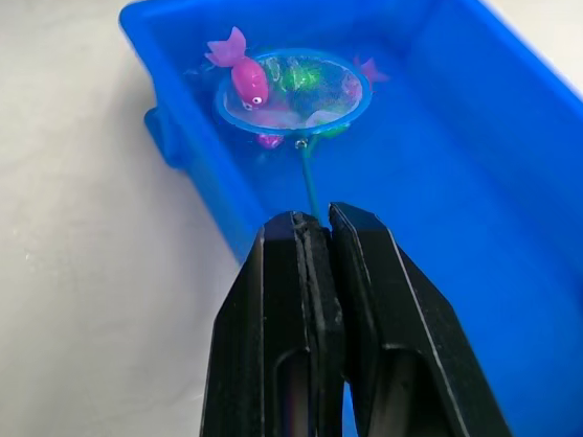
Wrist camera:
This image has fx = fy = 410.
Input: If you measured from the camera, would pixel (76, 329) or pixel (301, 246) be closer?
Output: pixel (301, 246)
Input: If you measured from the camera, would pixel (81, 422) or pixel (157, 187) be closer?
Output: pixel (81, 422)
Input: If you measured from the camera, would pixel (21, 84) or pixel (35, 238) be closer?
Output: pixel (35, 238)
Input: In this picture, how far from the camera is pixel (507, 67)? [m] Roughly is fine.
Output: 0.23
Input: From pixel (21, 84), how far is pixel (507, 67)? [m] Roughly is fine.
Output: 0.29
